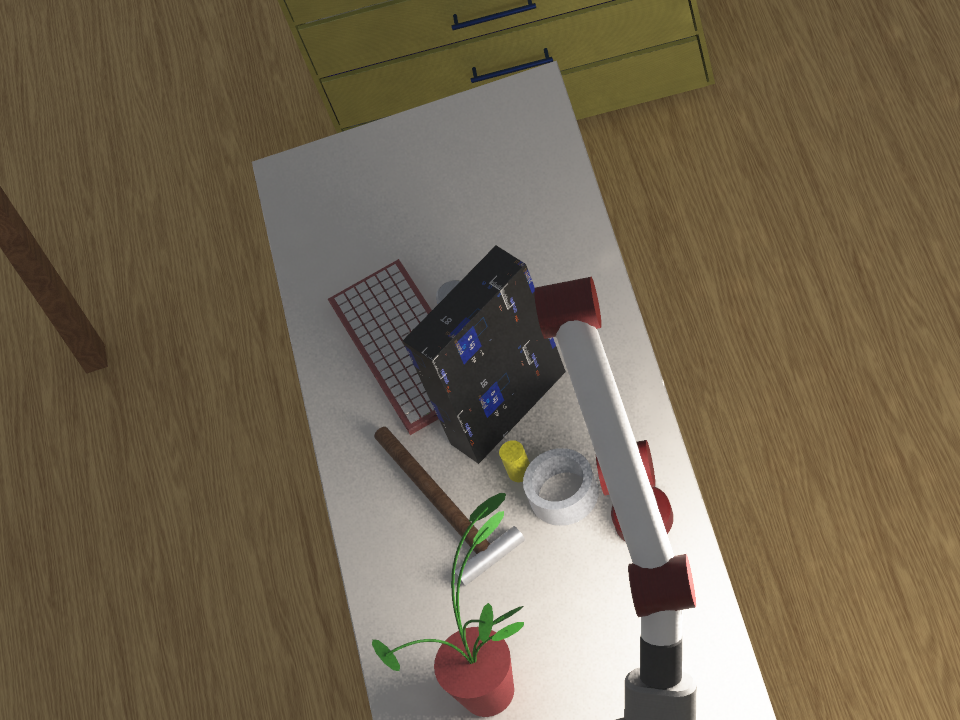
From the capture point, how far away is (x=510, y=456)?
11.085ft

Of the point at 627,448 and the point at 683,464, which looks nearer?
the point at 627,448

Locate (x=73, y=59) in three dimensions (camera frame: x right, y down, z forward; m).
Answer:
(-0.920, -0.680, 5.249)

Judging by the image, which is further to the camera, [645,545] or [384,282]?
[384,282]

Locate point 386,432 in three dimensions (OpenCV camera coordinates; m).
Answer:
(-0.141, 0.109, 3.495)

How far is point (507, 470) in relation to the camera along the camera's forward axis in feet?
11.167

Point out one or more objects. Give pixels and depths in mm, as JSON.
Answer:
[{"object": "keyboard", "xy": [381, 335], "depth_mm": 3606}, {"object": "hammer", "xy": [450, 511], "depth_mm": 3392}]

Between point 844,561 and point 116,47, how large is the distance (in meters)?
2.132

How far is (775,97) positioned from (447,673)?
194.2 centimetres

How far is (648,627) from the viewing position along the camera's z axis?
2820 mm

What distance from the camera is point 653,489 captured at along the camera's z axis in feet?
10.899

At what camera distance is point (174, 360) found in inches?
185.48

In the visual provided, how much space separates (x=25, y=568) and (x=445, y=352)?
158.3cm

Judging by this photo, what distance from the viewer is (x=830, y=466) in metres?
4.229

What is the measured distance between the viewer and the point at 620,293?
356.6cm

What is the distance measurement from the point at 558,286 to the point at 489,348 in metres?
0.469

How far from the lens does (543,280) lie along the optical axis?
3613 mm

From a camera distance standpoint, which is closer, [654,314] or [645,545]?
[645,545]
